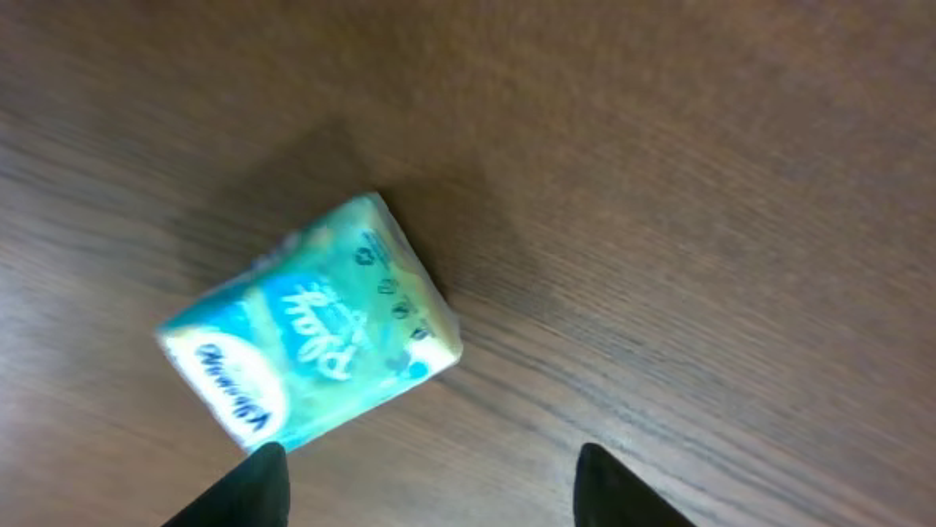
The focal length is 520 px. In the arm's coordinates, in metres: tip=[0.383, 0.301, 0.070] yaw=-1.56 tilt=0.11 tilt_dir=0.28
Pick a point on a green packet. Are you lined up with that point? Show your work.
Green packet: pixel (324, 332)
Going straight down, the gripper lands at: (429, 361)
Error right in the picture ~ -0.028 m
Error up in the picture ~ 0.008 m
Picture right, in the arm's axes = (cos(yaw), sin(yaw)) = (cos(-1.56), sin(-1.56)) = (0.011, -1.000)
Picture up, in the arm's axes = (-sin(yaw), cos(yaw)) = (1.000, 0.011)
Move = error right * picture right + error up * picture up = -0.028 * (0.011, -1.000) + 0.008 * (1.000, 0.011) = (0.008, 0.028) m
Goal = tip + move = (0.383, 0.301) + (0.008, 0.028) = (0.391, 0.329) m
Distance to move = sqrt(0.008**2 + 0.028**2) = 0.029 m
Lined up (within 0.02 m)? 0.029 >= 0.02, so no
